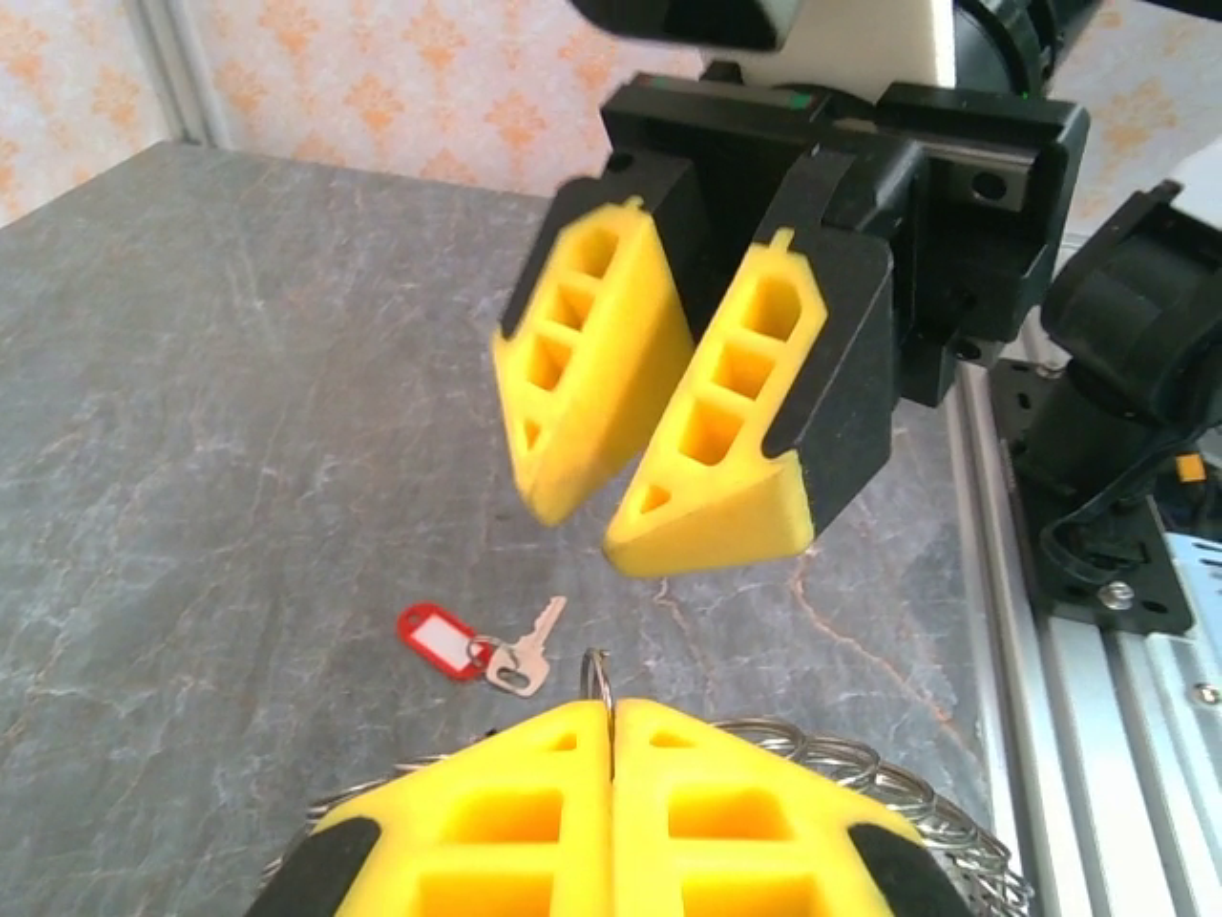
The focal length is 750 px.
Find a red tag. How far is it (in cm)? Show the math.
Position in the image: (430, 629)
Endpoints: (429, 660), (459, 620)
Size in the image = √((459 − 429)² + (660 − 620)²) = 50 px
True size ≈ 2.1 cm
Distance = focal length × true size ÷ size in the image = 750 × 2.1 ÷ 50 = 31.5 cm
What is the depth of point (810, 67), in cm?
15.2
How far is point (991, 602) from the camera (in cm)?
35.7
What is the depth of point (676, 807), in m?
0.071
